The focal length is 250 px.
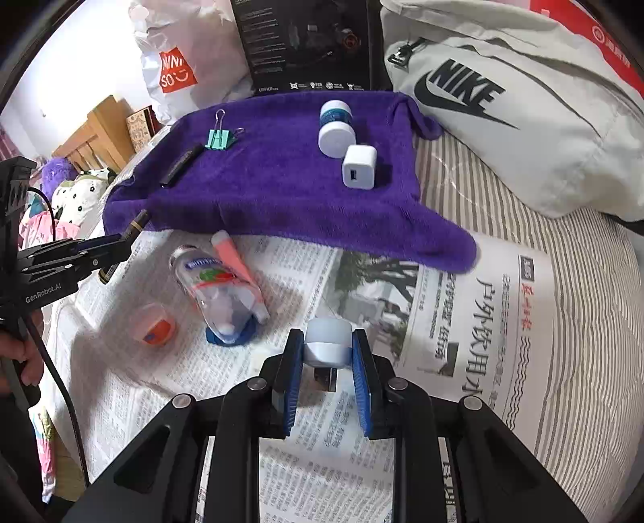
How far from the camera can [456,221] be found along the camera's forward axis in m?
0.183

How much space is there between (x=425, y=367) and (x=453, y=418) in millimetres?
76

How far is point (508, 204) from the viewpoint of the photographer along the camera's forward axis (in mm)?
189

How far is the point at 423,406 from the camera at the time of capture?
2.47 inches

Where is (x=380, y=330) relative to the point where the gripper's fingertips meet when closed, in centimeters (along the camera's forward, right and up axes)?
(2.1, 3.2, 0.1)

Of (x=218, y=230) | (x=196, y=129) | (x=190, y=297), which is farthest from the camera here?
(x=196, y=129)

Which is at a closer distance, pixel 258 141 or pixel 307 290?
pixel 307 290

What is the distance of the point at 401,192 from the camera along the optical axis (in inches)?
5.94

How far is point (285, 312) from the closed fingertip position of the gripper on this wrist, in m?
0.046

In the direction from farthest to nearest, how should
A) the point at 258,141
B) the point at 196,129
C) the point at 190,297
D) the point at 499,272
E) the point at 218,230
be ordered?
the point at 196,129, the point at 258,141, the point at 218,230, the point at 499,272, the point at 190,297

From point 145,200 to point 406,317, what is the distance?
261mm

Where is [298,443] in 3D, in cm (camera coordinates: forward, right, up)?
(11.7, -1.7, -9.7)

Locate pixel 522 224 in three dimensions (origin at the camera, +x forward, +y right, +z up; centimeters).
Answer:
(17.6, 18.3, 4.7)

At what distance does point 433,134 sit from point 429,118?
1.08 inches

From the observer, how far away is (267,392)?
0.071 metres

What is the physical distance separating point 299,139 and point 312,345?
238 millimetres

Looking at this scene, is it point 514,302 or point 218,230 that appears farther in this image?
point 218,230

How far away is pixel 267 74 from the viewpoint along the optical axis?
31.0 centimetres

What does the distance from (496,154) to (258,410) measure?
278 millimetres

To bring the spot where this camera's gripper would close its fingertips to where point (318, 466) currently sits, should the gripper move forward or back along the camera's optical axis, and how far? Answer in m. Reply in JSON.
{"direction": "back", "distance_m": 0.025}

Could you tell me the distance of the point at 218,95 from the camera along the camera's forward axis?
0.322 m

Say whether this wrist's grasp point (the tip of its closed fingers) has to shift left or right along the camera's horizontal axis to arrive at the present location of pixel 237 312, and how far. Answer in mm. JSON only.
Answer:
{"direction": "left", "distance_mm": 55}

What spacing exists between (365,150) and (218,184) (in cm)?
15.3

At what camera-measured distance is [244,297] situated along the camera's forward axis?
0.143m

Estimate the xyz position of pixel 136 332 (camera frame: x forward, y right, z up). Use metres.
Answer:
(0.141, -0.143, -0.044)

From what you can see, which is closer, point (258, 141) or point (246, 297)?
point (246, 297)

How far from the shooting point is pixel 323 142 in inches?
8.30
